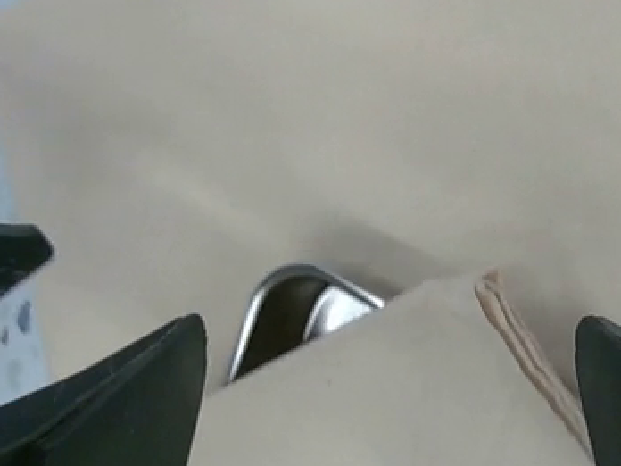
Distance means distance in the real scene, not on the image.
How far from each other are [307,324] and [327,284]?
0.89 inches

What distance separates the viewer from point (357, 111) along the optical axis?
34.0 centimetres

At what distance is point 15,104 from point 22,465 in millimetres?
437

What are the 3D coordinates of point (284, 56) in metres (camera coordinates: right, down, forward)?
(-0.012, -0.090, 0.363)

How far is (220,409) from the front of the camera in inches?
12.41

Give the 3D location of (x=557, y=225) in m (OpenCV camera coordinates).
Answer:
(0.105, -0.003, 0.288)

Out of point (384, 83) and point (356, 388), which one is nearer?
point (356, 388)

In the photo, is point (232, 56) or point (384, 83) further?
point (232, 56)

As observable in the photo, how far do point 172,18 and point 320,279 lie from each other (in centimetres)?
19.1

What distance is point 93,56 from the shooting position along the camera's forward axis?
0.44 m

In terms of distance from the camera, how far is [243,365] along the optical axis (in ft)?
1.05

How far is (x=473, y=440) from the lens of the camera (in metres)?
0.25

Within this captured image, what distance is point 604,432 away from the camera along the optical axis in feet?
0.41

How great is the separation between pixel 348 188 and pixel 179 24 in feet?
0.47

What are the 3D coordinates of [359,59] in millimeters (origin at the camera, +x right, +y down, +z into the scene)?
(24, -83, 340)

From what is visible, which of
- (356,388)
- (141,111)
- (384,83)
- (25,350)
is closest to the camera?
(356,388)

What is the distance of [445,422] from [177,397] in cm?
15.2

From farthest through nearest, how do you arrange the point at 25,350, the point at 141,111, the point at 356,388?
1. the point at 25,350
2. the point at 141,111
3. the point at 356,388

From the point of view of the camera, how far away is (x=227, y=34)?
0.38 meters

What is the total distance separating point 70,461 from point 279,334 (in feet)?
0.74

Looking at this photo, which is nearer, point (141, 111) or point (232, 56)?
point (232, 56)

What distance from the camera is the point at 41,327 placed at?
1.503 ft

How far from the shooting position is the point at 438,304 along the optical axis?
0.26 metres
